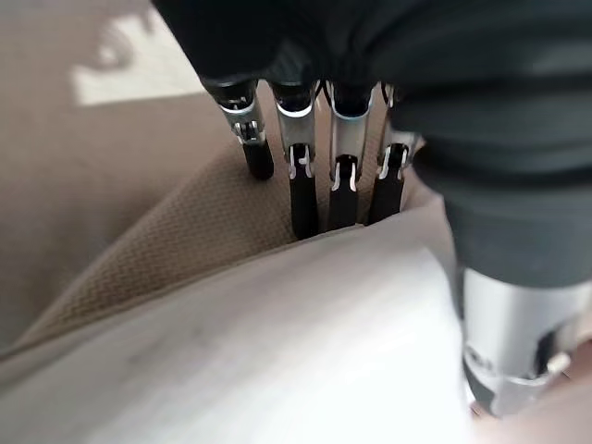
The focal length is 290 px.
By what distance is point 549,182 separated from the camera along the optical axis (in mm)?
53

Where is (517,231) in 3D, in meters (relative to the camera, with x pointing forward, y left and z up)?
(0.062, -0.046, 0.002)

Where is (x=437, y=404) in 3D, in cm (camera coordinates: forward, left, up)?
(10.0, -4.6, -5.7)

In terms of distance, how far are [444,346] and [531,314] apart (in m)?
0.029

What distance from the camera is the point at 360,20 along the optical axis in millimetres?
58

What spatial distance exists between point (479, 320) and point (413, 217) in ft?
0.146

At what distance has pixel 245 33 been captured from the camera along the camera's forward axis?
0.227 feet

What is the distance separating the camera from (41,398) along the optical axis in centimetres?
8.1

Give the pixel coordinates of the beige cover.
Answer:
(184,231)

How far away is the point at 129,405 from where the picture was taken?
0.251 ft

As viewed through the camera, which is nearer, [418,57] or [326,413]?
[418,57]

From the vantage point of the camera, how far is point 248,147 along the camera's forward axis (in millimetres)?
122

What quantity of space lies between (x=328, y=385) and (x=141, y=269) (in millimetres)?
81

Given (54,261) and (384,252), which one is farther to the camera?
(54,261)

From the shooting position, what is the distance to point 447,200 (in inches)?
2.71

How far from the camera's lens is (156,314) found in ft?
0.324

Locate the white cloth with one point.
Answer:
[277, 351]

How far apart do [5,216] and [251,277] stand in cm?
18.5

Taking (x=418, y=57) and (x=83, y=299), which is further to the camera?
(x=83, y=299)
